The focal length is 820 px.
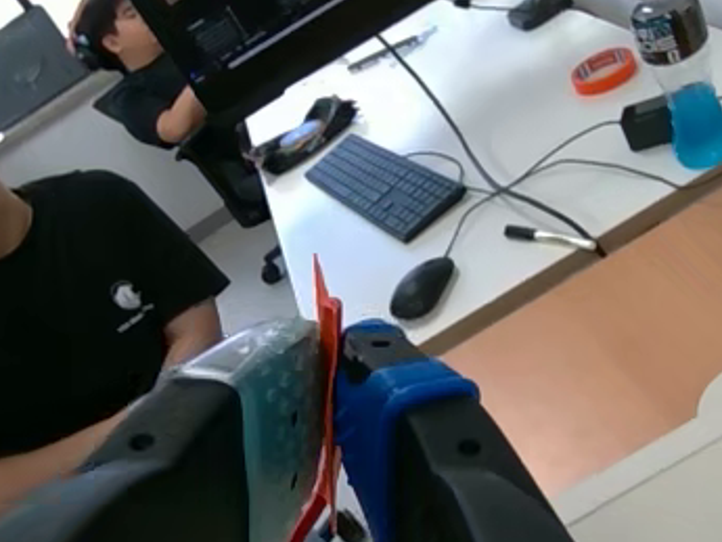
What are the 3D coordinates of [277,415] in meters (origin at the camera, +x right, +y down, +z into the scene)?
(-0.011, 0.020, 0.112)

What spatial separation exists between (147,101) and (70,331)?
1.477 meters

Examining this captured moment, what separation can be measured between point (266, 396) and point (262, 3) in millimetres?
1209

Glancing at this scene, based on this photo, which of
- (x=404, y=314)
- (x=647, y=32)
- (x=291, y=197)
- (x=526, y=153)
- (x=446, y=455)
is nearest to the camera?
(x=446, y=455)

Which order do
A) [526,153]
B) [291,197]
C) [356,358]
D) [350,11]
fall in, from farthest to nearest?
[291,197] → [350,11] → [526,153] → [356,358]

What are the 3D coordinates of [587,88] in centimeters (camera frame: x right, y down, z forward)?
(31.9, -25.6, 115.8)

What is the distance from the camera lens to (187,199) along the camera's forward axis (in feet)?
11.024

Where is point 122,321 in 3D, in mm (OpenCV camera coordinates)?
(-342, 74, 1195)

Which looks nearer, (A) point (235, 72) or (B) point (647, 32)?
(B) point (647, 32)

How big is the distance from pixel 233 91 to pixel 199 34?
95 millimetres

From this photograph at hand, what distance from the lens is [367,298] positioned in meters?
1.043

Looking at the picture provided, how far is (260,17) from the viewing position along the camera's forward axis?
4.101 ft

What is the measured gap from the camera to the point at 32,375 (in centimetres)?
114.3

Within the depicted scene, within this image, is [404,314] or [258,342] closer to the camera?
[258,342]

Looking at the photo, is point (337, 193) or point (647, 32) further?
point (337, 193)

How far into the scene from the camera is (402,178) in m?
1.221

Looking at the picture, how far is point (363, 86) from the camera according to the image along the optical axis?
165.0cm

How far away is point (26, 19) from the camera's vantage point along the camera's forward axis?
311.0cm

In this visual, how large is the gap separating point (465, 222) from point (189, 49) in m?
0.510

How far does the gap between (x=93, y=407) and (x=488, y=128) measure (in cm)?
70.4

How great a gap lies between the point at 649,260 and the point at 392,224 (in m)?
0.398

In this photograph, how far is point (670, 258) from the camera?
823mm

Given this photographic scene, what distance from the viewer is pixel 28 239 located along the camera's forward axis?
1158 millimetres
